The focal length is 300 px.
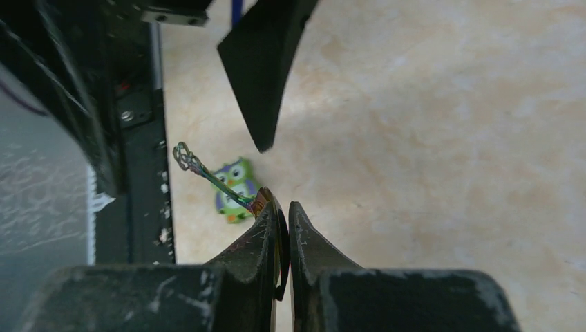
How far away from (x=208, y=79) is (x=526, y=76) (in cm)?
37.0

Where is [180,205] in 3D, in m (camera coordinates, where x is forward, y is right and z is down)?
(0.381, -0.145, 0.048)

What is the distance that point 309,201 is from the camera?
13.24 inches

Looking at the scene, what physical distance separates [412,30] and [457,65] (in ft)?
0.22

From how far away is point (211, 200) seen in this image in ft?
1.21

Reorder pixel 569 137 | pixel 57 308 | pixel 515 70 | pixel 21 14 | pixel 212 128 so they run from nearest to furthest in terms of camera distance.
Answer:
pixel 57 308, pixel 21 14, pixel 569 137, pixel 515 70, pixel 212 128

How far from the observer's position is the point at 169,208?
15.12 inches

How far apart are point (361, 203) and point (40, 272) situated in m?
0.45

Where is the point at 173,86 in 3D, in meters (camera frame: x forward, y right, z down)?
(0.422, -0.170, -0.116)

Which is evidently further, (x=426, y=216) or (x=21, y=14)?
(x=426, y=216)

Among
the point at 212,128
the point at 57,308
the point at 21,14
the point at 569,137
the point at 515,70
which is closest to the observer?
the point at 57,308

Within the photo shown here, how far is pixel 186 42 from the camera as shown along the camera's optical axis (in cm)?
43.1

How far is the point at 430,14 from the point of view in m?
0.34

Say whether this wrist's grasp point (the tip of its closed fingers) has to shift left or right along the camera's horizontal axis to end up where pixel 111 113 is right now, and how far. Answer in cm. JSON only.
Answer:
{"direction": "left", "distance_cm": 6.3}

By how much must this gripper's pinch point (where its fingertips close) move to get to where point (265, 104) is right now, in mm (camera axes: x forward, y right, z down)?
(29, -12, -59)

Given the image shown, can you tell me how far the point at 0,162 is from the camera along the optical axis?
47.4 centimetres

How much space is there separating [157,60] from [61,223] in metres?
0.27

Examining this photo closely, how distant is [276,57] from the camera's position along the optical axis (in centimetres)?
16.5

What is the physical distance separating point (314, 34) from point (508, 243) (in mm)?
312

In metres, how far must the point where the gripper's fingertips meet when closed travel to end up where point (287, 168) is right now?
0.20

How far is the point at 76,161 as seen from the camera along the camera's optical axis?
17.16 inches

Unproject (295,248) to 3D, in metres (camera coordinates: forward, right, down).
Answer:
(0.090, 0.001, 0.024)

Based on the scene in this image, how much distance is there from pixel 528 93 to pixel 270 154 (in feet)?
0.91

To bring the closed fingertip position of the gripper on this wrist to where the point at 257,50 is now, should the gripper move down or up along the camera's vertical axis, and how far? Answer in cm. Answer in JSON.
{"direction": "up", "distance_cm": 8.8}

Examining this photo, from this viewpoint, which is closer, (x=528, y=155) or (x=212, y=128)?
(x=528, y=155)

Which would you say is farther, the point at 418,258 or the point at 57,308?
the point at 418,258

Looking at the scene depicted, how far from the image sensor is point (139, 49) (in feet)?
1.43
